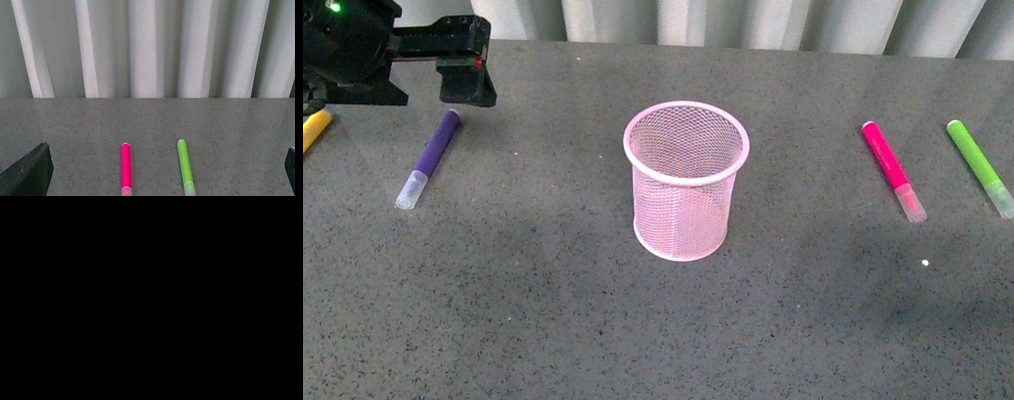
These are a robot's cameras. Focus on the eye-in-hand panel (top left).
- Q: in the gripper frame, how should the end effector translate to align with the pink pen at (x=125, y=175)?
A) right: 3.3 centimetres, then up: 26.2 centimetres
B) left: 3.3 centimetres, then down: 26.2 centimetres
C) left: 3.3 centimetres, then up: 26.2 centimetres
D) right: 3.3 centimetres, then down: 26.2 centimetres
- B
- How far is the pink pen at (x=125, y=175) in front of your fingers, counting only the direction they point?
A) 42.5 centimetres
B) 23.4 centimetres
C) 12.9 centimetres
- B
